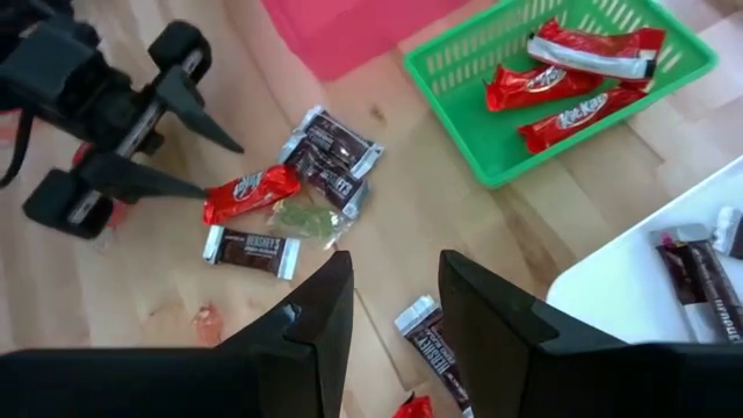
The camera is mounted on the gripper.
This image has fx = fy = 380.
The object referred to as the red-wrapped candy near (548, 83) is roughly 0.079 m long.
A grasp on the red-wrapped candy near (548, 83) requires a jaw opening of about 0.026 m.
Seen from the camera, the green basket lies at a depth of 0.279 m.
The actual distance between the green basket near (449, 64) and the red-wrapped candy near (548, 83) is close to 0.072 m.
